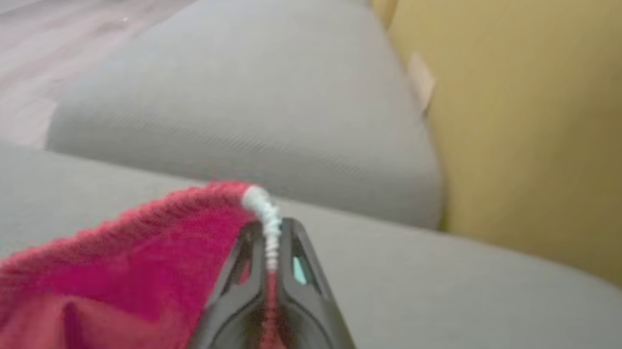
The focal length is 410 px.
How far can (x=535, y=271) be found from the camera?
386mm

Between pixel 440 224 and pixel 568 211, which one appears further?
pixel 440 224

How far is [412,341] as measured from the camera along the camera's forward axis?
26.3cm

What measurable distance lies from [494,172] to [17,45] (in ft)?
5.591

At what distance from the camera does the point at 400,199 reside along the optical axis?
55.6 centimetres

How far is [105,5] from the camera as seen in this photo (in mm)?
2133

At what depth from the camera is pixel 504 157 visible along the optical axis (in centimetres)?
52.1

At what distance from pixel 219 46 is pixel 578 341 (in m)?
0.649

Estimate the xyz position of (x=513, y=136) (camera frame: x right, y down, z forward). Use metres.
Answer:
(0.237, -0.044, 0.513)

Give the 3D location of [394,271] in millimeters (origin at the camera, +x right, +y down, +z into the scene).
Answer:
(64, 75, 320)

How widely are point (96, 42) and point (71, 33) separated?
0.134m

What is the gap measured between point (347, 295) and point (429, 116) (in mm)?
575

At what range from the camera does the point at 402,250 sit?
35.1 cm

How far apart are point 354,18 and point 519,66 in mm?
742

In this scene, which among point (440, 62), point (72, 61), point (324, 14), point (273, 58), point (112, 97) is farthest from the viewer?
point (72, 61)

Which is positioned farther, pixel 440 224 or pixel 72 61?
pixel 72 61

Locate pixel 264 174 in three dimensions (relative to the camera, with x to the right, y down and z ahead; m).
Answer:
(-0.060, 0.000, 0.528)

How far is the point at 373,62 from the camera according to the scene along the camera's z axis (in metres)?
0.886

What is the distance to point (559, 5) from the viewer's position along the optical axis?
48.9 centimetres

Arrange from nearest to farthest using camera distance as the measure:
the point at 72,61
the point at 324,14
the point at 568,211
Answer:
1. the point at 568,211
2. the point at 324,14
3. the point at 72,61

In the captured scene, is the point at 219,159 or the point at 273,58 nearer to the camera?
the point at 219,159

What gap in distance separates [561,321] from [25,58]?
169.5 centimetres

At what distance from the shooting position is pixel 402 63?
1.115 meters
